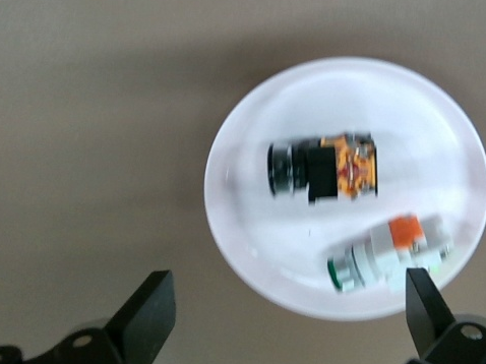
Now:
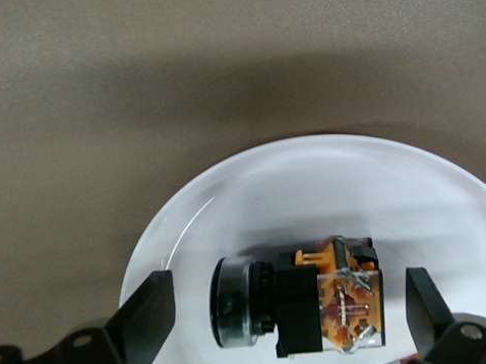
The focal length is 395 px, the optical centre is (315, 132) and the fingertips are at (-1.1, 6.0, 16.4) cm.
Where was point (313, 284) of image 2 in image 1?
[333, 156]
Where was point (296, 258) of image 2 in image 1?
[321, 142]
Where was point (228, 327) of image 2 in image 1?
[279, 182]
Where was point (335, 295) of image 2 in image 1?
[346, 162]
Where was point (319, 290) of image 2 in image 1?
[336, 159]
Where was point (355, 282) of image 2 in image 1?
[359, 153]
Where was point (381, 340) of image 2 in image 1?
[375, 191]
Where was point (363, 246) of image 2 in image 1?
[365, 137]
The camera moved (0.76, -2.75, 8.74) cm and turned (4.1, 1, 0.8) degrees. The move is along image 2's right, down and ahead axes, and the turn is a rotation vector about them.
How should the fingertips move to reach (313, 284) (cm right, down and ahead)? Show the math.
In image 1: (333, 156)
Lens distortion: small
Corrected for the turn = (333, 156) rotated by (-4.1, -1, -0.8) degrees = (327, 184)
Disparity in y = 184 − 284 = -100 px
Pixels from centre = 184 − 132 = 52 px
Depth = (focal length × move down − pixels from centre × move ahead) ÷ disparity = (395 × (-2.75) − 52 × 8.74) ÷ (-100) = (-1086.25 − 454.48) ÷ (-100) = -1540.73 ÷ (-100) = 15.4 cm
Right of the camera = (x − centre x) × depth ÷ focal length = (313 − 315) × 15.4 ÷ 395 = -0.1 cm
Down from the camera = (y − centre y) × depth ÷ focal length = (284 − 132) × 15.4 ÷ 395 = 5.9 cm
From the fingertips = (right, down, depth) − fingertips = (-0.1, 5.9, 15.4) − (-1.1, 6.0, 16.4) = (1.0, -0.1, -1.0) cm
Is that point where the fingertips would close? yes
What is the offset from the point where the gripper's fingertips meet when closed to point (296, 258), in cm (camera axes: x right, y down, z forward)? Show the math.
In image 1: (321, 142)
Lens distortion: small
Corrected for the turn = (321, 142) rotated by (-4.1, -1, -0.8) degrees = (314, 170)
Disparity in y = 170 − 258 = -88 px
Pixels from centre = 170 − 132 = 38 px
Depth = (focal length × move down − pixels from centre × move ahead) ÷ disparity = (395 × (-2.75) − 38 × 8.74) ÷ (-88) = (-1086.25 − 332.12) ÷ (-88) = -1418.37 ÷ (-88) = 16.1 cm
Right of the camera = (x − centre x) × depth ÷ focal length = (296 − 315) × 16.1 ÷ 395 = -0.8 cm
Down from the camera = (y − centre y) × depth ÷ focal length = (258 − 132) × 16.1 ÷ 395 = 5.1 cm
From the fingertips = (right, down, depth) − fingertips = (-0.8, 5.1, 16.1) − (-1.1, 6.0, 16.4) = (0.3, -0.9, -0.3) cm
Is that point where the fingertips would close? yes
